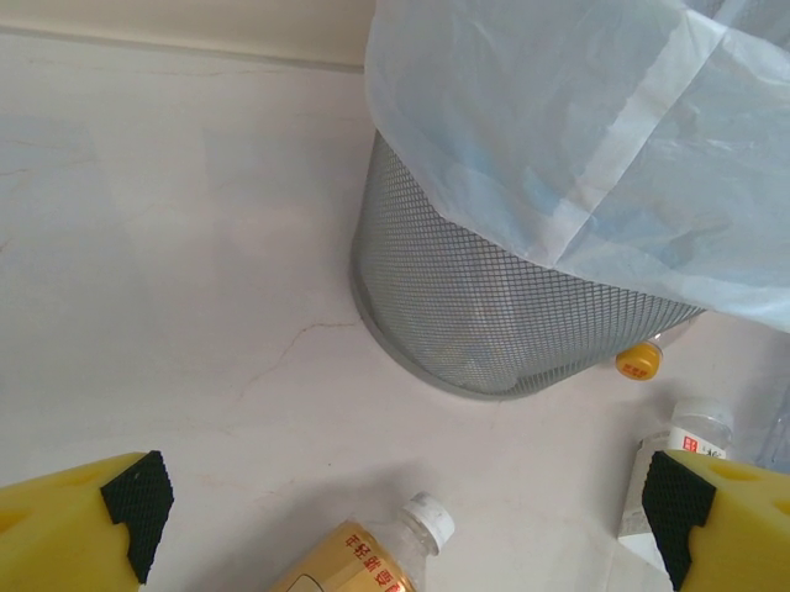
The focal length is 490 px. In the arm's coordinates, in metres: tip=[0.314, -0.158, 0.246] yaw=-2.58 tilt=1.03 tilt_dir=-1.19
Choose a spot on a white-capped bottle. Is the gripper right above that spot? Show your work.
White-capped bottle: at (363, 558)
Where the gripper would land: (295, 555)
Error right in the picture ~ 0.028 m
Error up in the picture ~ -0.004 m
Picture right, in the arm's axes = (cos(yaw), sin(yaw)) = (cos(-2.58), sin(-2.58)) = (-0.846, -0.533)
Picture up, in the arm's axes = (-sin(yaw), cos(yaw)) = (0.533, -0.846)
Move = error right * picture right + error up * picture up = 0.028 * (-0.846, -0.533) + (-0.004) * (0.533, -0.846) = (-0.026, -0.012) m
Target = tip + move = (0.314, -0.158) + (-0.026, -0.012) = (0.288, -0.170) m
Length of the move = sqrt((-0.026)**2 + (-0.012)**2) = 0.029 m
Lined up (within 0.02 m)? 0.029 >= 0.02, so no
